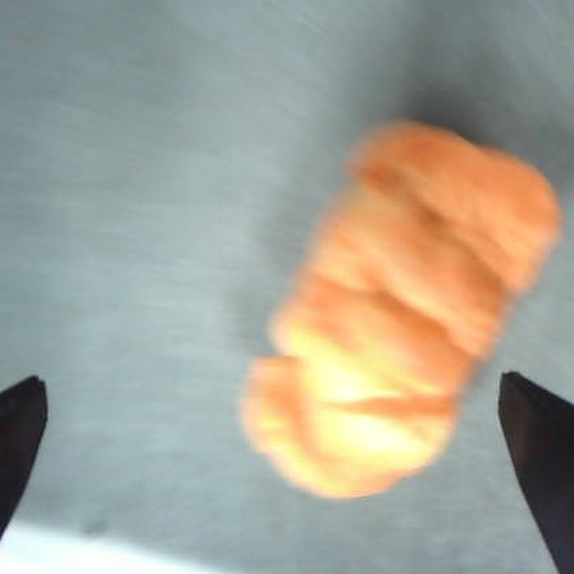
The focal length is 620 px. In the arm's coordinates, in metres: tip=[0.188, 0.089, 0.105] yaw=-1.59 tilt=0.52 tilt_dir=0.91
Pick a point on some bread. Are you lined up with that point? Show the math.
Bread: pixel (394, 309)
Where the gripper would land: (350, 345)
Offset right in the image: about 0.011 m
Offset up in the image: about 0.010 m
Image right, in the arm's axes = (cos(yaw), sin(yaw)) = (cos(-1.59), sin(-1.59)) = (-0.019, -1.000)
Image up, in the arm's axes = (-sin(yaw), cos(yaw)) = (1.000, -0.019)
Move = offset right * image right + offset up * image up = 0.011 * (-0.019, -1.000) + 0.010 * (1.000, -0.019) = (0.010, -0.011) m
New position = tip + move = (0.188, 0.089) + (0.010, -0.011) = (0.198, 0.078) m
Distance to move = sqrt(0.010^2 + (-0.011)^2) = 0.015 m
Lined up (within 0.02 m)? 0.015 < 0.02, so yes
